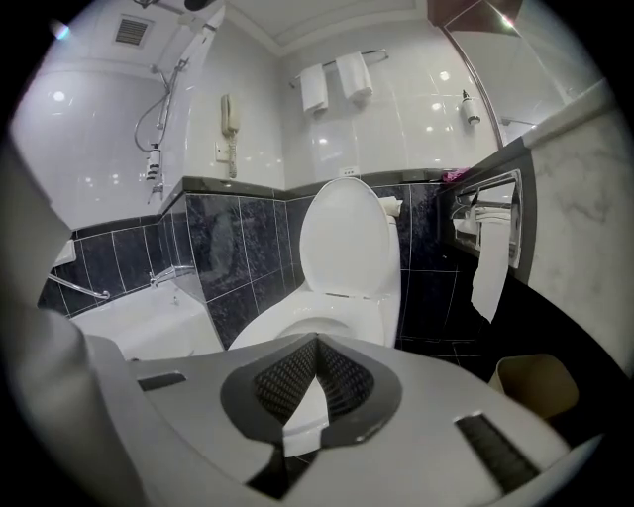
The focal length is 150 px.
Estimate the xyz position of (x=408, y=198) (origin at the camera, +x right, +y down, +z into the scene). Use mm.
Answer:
(404, -269, 586)

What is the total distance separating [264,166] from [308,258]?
558mm

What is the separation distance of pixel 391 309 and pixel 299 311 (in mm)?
298

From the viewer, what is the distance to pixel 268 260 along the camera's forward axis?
78.2 centimetres

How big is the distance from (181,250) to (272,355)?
692 mm

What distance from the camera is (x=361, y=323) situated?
15.08 inches

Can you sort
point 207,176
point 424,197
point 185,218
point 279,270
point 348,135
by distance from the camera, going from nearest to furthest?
1. point 185,218
2. point 207,176
3. point 424,197
4. point 348,135
5. point 279,270

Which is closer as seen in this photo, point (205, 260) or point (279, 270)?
point (205, 260)

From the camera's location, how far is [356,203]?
51.4 centimetres

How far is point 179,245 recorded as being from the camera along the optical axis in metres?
0.50

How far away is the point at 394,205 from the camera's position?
0.56m

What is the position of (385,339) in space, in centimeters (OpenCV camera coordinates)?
(16.1, 19.2, 31.5)

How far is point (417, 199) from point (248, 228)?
2.552 ft

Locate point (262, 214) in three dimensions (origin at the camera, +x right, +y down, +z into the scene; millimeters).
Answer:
(-285, -224, 719)

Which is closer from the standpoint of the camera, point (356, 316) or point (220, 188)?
point (356, 316)

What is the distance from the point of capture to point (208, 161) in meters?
0.44

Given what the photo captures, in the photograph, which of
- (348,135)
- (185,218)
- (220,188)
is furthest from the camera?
(348,135)

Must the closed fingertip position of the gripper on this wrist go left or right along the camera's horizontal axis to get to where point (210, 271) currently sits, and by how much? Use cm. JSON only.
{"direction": "left", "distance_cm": 40.2}

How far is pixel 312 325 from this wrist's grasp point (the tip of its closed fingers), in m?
0.42

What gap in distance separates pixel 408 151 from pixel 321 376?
0.82m

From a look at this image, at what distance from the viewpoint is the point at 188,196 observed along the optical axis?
400 mm

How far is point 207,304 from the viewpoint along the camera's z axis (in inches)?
19.07

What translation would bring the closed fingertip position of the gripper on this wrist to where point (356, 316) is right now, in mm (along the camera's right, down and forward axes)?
(117, 115, 306)

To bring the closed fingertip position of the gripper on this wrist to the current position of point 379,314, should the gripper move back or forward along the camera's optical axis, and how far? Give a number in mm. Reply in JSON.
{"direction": "forward", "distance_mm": 283}

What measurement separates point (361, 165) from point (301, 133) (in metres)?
0.42

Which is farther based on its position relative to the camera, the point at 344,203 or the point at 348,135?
the point at 348,135

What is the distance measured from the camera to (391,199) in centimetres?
57.1
